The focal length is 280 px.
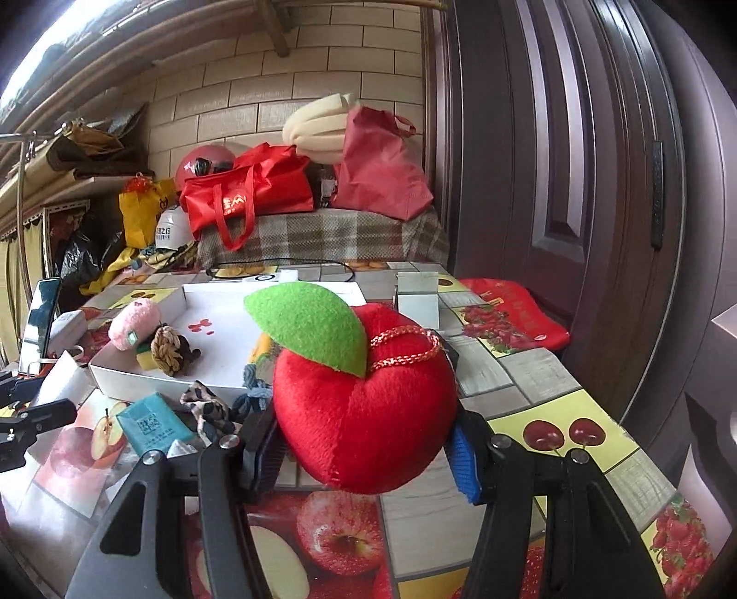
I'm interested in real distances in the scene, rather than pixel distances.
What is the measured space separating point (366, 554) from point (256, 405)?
127 mm

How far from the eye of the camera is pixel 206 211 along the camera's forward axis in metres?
0.684

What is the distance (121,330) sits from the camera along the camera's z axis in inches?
8.84

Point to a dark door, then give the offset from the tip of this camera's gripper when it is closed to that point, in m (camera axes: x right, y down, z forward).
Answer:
[553,161], offset (0.469, -0.413, 0.391)

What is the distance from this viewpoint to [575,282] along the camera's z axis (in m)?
0.512

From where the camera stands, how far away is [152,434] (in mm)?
155

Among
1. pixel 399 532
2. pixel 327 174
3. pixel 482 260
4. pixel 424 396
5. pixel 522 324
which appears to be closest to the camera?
pixel 424 396

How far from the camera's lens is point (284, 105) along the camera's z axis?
87.6cm

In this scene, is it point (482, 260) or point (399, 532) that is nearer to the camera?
point (399, 532)

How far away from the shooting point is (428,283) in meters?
0.377

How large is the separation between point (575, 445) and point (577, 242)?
1.690ft

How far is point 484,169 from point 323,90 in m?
0.715

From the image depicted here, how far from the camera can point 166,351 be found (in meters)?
0.241

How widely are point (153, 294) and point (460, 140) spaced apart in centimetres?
90.8

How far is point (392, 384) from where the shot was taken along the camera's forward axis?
8.0 centimetres

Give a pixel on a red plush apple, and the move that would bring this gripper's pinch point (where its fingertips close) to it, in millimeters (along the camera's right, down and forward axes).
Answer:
[365, 406], offset (-1, -10, -53)

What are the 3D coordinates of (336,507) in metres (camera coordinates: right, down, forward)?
(-0.019, 0.125, 0.151)

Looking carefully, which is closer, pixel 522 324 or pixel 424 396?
pixel 424 396

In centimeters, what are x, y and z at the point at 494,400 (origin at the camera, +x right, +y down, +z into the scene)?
(12.6, 8.5, 24.7)

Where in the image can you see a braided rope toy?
(172,350)
